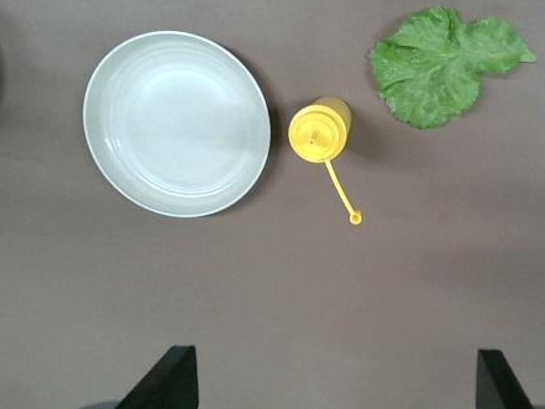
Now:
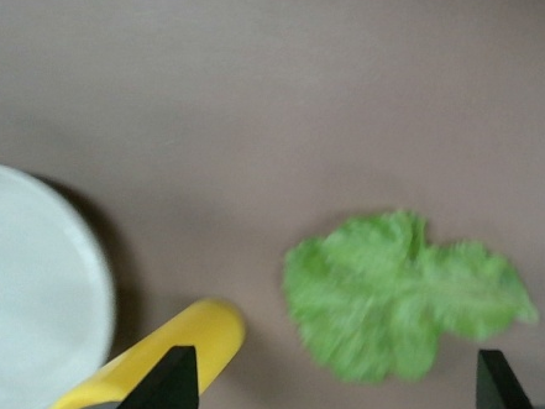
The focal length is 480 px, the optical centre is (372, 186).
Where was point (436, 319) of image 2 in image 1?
[475, 67]
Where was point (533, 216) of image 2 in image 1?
out of view
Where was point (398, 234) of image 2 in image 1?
[441, 19]
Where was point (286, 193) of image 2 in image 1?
[361, 12]
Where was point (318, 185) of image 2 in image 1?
[381, 2]
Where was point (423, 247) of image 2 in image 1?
[457, 26]
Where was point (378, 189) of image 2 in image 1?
out of view
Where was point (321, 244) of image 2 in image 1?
[393, 37]
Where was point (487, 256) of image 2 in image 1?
[498, 25]
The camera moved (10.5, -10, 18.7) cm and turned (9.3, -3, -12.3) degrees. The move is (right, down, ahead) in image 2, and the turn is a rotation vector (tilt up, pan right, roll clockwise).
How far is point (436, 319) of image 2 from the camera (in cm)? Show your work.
Same point in image 1: (475, 67)
Lens distortion: small
Without the rotation = (475, 67) rotated by (-9.3, 3, 12.3) degrees = (513, 172)
Parallax in y = 172 - 319 = -147 px
Pixels from centre = 172 - 186 = -14 px
Depth = (focal length * move down - pixels from centre * move ahead) / parallax = (480 * (-10) - (-14) * 18.7) / (-147) = (-4800 - (-261.8)) / (-147) = -4538.2 / (-147) = 30.9 cm
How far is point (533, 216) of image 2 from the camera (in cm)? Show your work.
Same point in image 1: out of view, so can't triangulate
Estimated depth: about 32.0 cm
